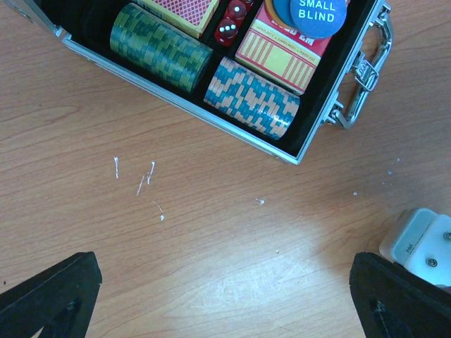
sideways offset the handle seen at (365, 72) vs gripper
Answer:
0.124 metres to the right.
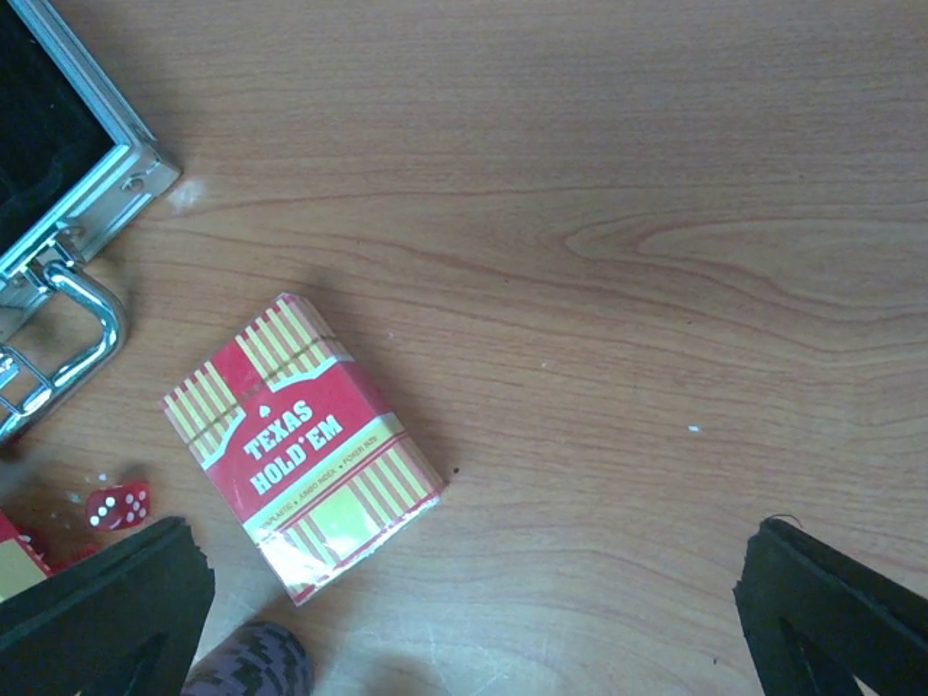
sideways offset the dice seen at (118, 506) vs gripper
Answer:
0.135 metres to the left.
